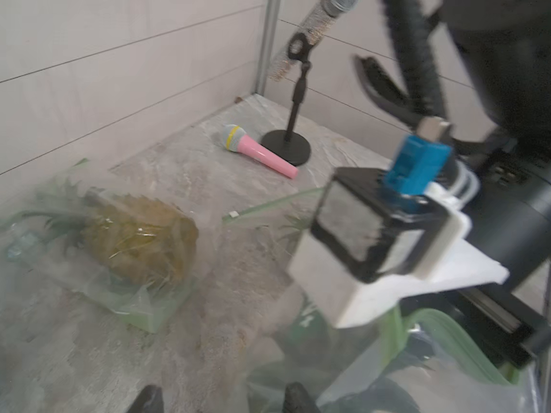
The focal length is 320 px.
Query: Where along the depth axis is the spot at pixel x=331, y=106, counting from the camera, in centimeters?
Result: 84.4 cm
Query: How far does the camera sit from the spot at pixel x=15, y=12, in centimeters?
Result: 36.4 cm
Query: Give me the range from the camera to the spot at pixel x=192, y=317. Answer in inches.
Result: 16.5 in
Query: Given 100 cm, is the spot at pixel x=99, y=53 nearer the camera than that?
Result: yes
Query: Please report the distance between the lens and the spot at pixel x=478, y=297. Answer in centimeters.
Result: 16.0 cm
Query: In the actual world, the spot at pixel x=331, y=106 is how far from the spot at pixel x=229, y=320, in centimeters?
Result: 59.4 cm
